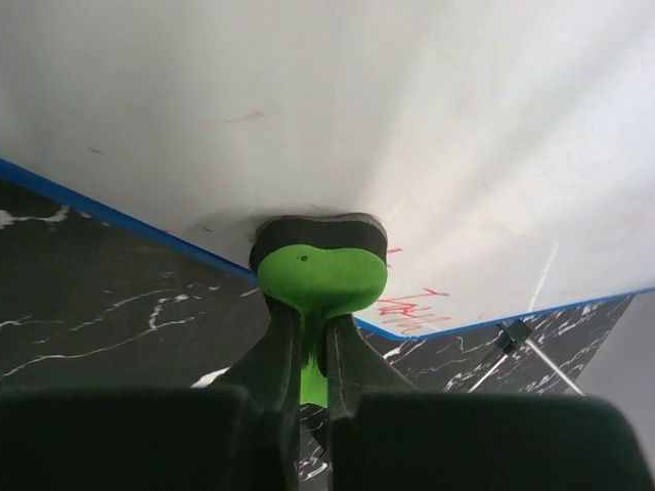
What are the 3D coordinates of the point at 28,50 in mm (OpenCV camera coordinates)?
(-50, -32, 72)

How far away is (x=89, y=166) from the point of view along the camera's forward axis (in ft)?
0.319

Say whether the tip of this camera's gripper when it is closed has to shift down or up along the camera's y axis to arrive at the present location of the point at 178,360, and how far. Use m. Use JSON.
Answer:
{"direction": "down", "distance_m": 0.032}

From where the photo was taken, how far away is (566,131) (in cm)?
10.3

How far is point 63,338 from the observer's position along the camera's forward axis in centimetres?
15.8

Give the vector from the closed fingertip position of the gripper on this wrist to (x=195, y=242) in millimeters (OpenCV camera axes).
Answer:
(-29, -20, -19)

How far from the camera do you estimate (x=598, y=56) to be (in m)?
0.085

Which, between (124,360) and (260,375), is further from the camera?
(124,360)

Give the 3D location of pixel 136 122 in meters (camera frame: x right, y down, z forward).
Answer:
(-0.038, -0.025, 0.088)

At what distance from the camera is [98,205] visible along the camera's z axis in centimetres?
11.0

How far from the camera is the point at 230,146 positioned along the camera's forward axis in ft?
0.319

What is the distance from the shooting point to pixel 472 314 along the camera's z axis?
24.3cm

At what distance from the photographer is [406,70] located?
0.081 m

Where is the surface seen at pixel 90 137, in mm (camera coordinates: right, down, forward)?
(-48, -22, 90)

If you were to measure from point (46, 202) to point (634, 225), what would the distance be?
0.191m

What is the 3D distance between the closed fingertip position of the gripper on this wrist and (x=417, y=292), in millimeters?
68

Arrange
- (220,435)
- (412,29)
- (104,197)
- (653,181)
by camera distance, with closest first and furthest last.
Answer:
(220,435) < (412,29) < (104,197) < (653,181)

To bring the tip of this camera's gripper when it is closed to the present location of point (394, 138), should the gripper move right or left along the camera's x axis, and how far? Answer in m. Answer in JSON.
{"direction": "right", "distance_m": 0.024}

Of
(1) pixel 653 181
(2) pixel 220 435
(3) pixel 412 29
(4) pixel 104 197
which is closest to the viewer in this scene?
(2) pixel 220 435

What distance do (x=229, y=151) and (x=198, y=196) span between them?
0.062 ft

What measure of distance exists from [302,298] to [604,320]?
1.995ft

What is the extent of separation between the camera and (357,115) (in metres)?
0.091

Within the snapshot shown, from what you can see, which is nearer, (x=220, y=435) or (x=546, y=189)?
(x=220, y=435)

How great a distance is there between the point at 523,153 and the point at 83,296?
0.146 m

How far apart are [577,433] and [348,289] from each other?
8.6 cm

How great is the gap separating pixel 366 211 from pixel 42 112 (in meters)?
0.077

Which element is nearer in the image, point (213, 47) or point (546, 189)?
point (213, 47)
